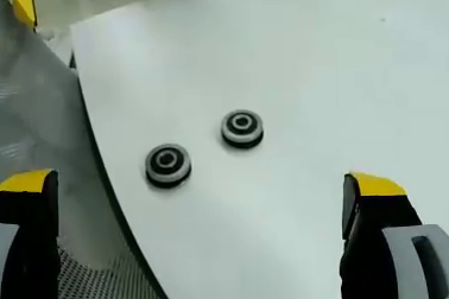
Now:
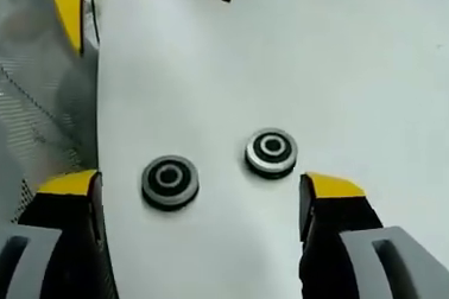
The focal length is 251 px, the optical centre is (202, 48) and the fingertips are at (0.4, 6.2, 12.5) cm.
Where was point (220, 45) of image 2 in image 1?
[181, 50]
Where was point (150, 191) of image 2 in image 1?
[153, 173]
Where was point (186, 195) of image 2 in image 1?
[182, 171]
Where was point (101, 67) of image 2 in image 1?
[83, 83]
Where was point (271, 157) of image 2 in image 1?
[242, 131]
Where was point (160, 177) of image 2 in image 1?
[160, 161]
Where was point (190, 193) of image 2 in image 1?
[186, 170]
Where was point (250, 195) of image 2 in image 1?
[230, 163]
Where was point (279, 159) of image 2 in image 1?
[249, 131]
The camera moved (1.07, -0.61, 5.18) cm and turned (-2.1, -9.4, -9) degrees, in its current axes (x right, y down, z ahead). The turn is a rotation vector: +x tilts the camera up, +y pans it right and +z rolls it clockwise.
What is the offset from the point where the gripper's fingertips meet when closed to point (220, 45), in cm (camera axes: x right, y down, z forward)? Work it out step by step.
In image 1: (181, 50)
Lens distortion: small
With the camera's turn undone = (181, 50) rotated by (2.1, 9.4, 9) degrees = (223, 41)
Parallax in y = 41 - 45 = -4 px, too small to triangulate
Depth by eye ≈ 34.7 cm
Right of the camera = (x - centre x) × depth / focal length = (220 - 202) × 34.7 / 251 = 2.5 cm
Down from the camera = (y - centre y) × depth / focal length = (45 - 48) × 34.7 / 251 = -0.4 cm
From the fingertips = (right, down, depth) - fingertips = (2.5, -0.4, 34.7) - (0.4, 6.2, 12.5) = (2.1, -6.6, 22.2) cm
Between the fingers? no
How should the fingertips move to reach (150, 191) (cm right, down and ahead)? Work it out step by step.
In image 1: (153, 173)
Lens distortion: too large to triangulate
Depth by eye ≈ 15.8 cm
Right of the camera ≈ -3.7 cm
Down from the camera ≈ 10.3 cm
From the fingertips = (right, down, depth) - fingertips = (-3.7, 10.3, 15.8) - (0.4, 6.2, 12.5) = (-4.1, 4.1, 3.3) cm
Between the fingers? no
